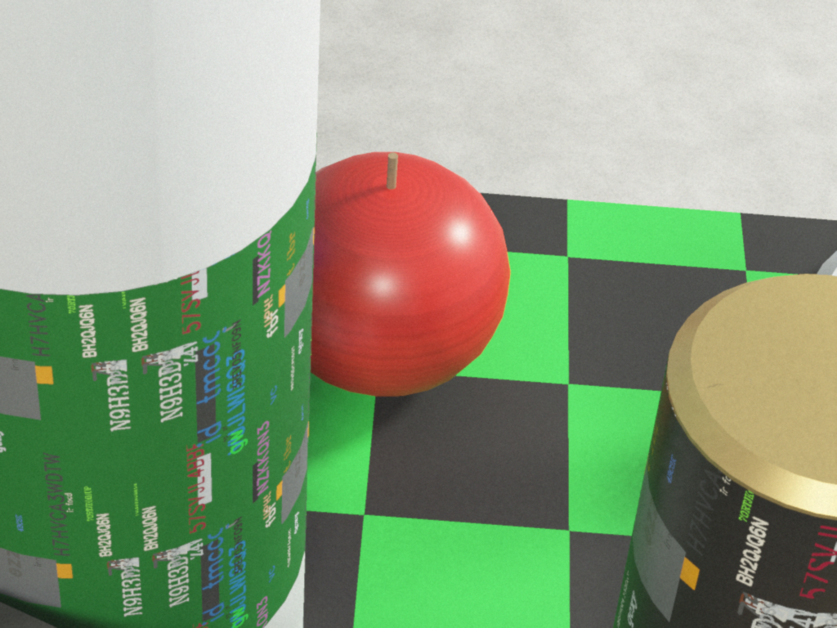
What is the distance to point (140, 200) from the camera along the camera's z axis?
0.329 metres

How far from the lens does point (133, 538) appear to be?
0.387 metres

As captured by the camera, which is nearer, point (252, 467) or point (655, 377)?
point (252, 467)

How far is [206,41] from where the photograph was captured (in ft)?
1.032

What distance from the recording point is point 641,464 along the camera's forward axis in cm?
53.0

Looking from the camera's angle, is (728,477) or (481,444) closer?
(728,477)

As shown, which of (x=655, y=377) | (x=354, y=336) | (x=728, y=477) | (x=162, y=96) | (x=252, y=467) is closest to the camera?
(x=162, y=96)

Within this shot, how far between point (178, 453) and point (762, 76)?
154.8cm

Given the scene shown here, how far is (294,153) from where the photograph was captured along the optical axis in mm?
353

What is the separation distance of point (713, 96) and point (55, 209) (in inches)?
61.12

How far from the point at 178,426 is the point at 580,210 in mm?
257

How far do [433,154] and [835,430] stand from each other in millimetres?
1384

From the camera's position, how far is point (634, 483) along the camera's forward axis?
0.524m

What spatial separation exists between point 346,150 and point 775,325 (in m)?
1.366

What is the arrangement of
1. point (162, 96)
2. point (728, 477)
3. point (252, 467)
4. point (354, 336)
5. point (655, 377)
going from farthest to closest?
point (655, 377)
point (354, 336)
point (252, 467)
point (728, 477)
point (162, 96)

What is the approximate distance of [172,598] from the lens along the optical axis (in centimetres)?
40.4

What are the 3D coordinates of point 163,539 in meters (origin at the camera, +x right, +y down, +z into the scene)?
(-0.050, 0.044, 0.390)

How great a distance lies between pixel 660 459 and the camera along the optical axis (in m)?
0.393

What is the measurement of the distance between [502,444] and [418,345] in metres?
0.043

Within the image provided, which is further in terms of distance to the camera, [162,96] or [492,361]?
[492,361]

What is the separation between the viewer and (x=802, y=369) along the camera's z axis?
1.261 ft

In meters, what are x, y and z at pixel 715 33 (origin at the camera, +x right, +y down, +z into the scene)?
(0.285, -0.270, 1.905)

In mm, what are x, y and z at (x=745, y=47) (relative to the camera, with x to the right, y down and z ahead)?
(311, -254, 1891)
